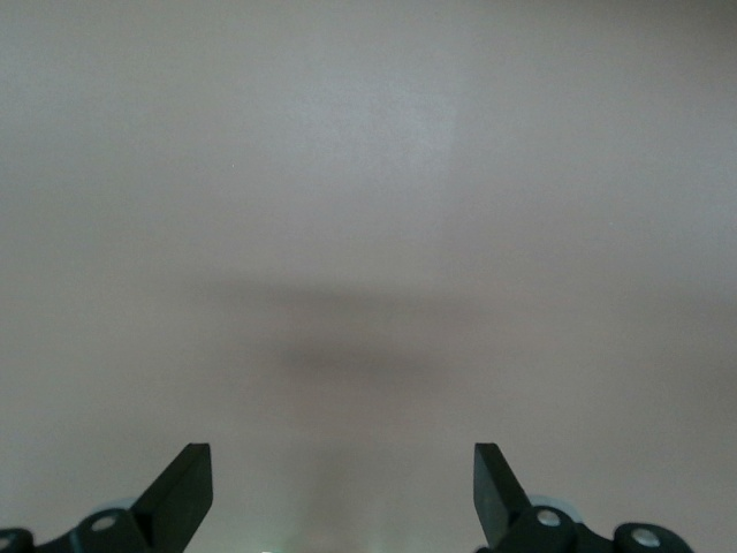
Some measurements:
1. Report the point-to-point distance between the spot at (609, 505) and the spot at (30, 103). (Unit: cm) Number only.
94.9
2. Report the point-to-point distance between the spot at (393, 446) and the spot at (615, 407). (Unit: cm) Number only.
31.9
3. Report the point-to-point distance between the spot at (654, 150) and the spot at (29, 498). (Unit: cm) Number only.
98.3
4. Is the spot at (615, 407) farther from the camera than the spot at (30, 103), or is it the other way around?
spot at (615, 407)
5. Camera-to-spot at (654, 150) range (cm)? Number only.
55.9
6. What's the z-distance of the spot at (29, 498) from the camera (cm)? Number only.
64.3
